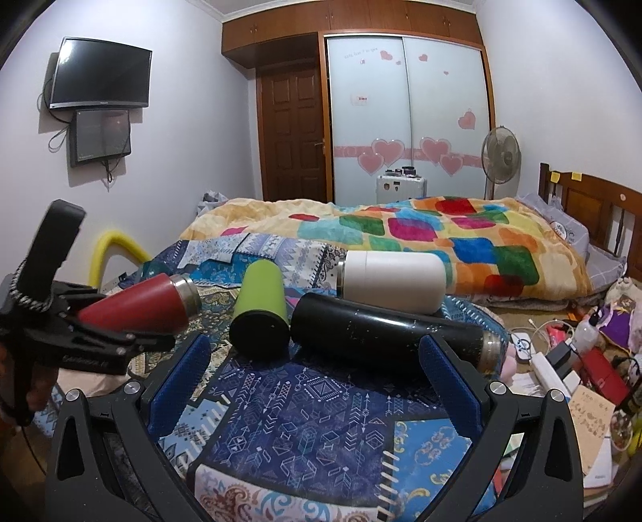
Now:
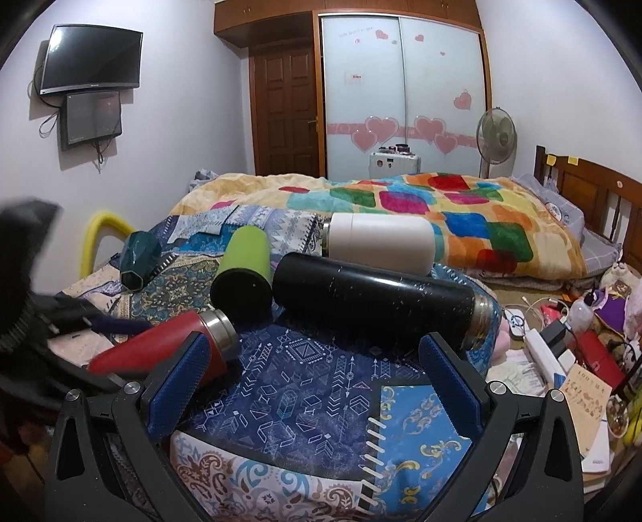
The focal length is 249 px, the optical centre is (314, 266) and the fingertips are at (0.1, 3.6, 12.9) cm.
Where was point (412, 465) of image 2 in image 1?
[423, 492]
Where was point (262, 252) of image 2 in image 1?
[277, 290]
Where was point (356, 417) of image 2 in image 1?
[372, 451]
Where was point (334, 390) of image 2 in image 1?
[350, 426]
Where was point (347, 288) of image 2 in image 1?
[364, 331]
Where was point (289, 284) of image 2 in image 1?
[306, 324]
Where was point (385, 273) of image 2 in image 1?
[400, 316]
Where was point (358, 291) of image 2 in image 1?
[374, 335]
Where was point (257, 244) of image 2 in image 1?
[272, 281]
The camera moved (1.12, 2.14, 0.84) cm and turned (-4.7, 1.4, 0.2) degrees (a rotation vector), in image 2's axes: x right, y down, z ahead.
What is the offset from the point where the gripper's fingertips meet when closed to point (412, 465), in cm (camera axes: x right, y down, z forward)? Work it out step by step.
In image 1: (423, 492)
Lens distortion: too large to triangulate
Estimated depth: about 11.3 cm
Right of the camera: about 6.4 cm
Down from the camera: about 12.9 cm
From the fingertips = (right, down, depth) - fingertips = (6.4, 12.9, 11.3) - (0.1, 3.6, 12.9) = (6.3, 9.3, -1.6) cm
Would closing now pinch that exact spot? no
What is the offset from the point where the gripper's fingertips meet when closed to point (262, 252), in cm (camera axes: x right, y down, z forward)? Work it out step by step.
In image 1: (277, 290)
Lens distortion: small
With the camera's turn undone = (277, 290) rotated by (4.7, -1.4, -0.2) degrees = (271, 270)
Parallax in y = 270 - 252 = 18 px
Pixels from centre = 270 - 266 = 4 px
Depth = (focal length * move down - pixels from centre * move ahead) / parallax = (249 * 2.14 - 4 * 0.84) / 18 = (532.86 - 3.36) / 18 = 529.5 / 18 = 29.4 cm
Right of the camera = (x - centre x) * depth / focal length = (262 - 314) * 29.4 / 249 = -6.1 cm
Down from the camera = (y - centre y) * depth / focal length = (252 - 266) * 29.4 / 249 = -1.7 cm
From the fingertips = (right, down, depth) - fingertips = (-6.1, -1.7, 29.4) - (0.1, 3.6, 12.9) = (-6.2, -5.3, 16.5) cm
Would closing now pinch that exact spot? no
